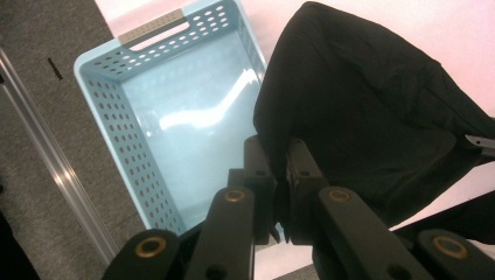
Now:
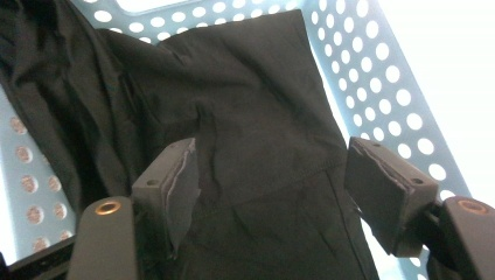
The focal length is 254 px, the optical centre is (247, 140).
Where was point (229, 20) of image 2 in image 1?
[190, 40]
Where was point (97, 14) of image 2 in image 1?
[123, 57]
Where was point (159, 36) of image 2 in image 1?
[154, 56]
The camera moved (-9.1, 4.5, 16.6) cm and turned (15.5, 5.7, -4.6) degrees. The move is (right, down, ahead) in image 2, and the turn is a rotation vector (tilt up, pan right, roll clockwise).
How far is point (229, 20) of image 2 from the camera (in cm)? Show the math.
Match in image 1: (190, 40)
Lens distortion: small
Without the rotation = (190, 40) rotated by (-15.5, -5.7, 4.6) degrees = (173, 107)
Shift in y = 107 − 20 = 87 px
Pixels from centre = 107 − 140 = -33 px
Depth = (focal length × move down − pixels from centre × move ahead) / shift = (254 × 4.5 − (-33) × 16.6) / 87 = (1143 − (-547.8)) / 87 = 1690.8 / 87 = 19.4 cm
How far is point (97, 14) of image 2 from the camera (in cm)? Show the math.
Match in image 1: (123, 57)
Lens distortion: small
Without the rotation = (123, 57) rotated by (-15.5, -5.7, 4.6) degrees = (102, 116)
Shift in y = 116 − 14 = 102 px
Pixels from centre = 116 − 140 = -24 px
Depth = (focal length × move down − pixels from centre × move ahead) / shift = (254 × 4.5 − (-24) × 16.6) / 102 = (1143 − (-398.4)) / 102 = 1541.4 / 102 = 15.1 cm
